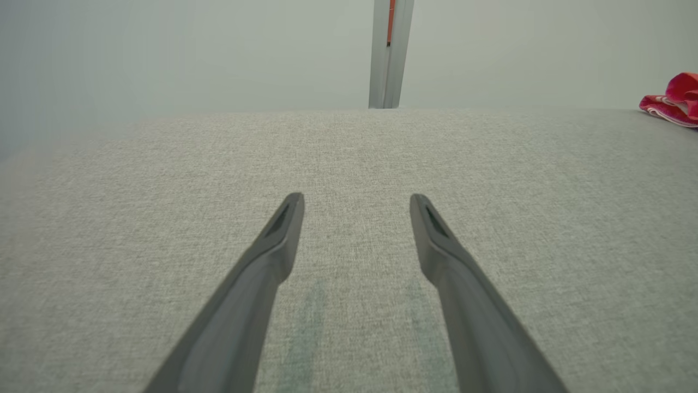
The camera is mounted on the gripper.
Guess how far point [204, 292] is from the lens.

Roughly 0.129 m

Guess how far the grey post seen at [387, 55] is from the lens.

Roughly 0.587 m

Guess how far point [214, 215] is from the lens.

Roughly 0.169 m

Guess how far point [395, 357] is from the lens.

Roughly 0.110 m

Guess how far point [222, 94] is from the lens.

Roughly 0.589 m

